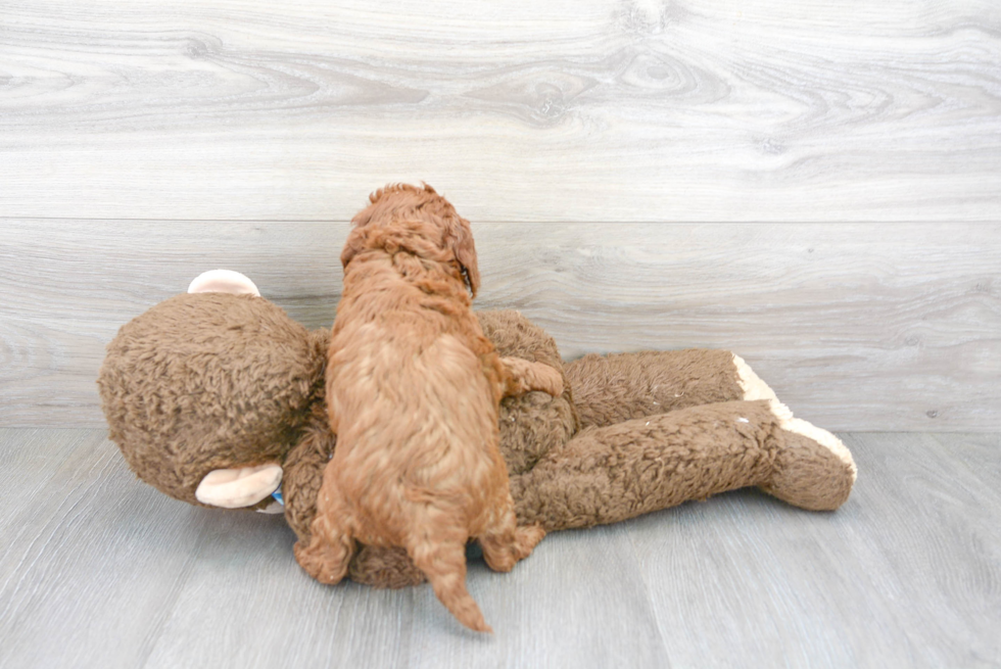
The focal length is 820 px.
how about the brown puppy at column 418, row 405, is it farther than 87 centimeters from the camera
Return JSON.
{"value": false}

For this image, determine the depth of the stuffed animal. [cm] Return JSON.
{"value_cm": 75.8}

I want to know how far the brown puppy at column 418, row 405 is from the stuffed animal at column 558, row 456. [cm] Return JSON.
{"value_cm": 19.4}

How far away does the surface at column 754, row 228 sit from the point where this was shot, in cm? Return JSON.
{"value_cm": 85.8}

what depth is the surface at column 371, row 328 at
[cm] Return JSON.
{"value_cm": 64.7}

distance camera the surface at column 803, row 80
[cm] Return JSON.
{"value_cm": 81.1}

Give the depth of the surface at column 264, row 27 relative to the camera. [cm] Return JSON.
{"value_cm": 77.7}

